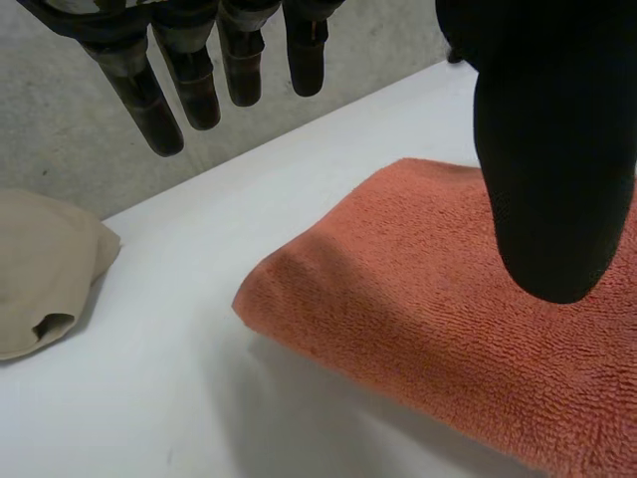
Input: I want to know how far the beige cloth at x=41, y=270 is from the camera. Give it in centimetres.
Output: 40.2 cm
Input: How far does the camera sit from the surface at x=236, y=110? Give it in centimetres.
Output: 67.6 cm
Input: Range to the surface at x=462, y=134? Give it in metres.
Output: 0.449 m
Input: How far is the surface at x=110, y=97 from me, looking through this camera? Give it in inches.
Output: 22.9 in
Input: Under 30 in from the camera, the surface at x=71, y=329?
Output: yes
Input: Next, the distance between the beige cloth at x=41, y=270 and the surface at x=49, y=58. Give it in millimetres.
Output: 323 mm
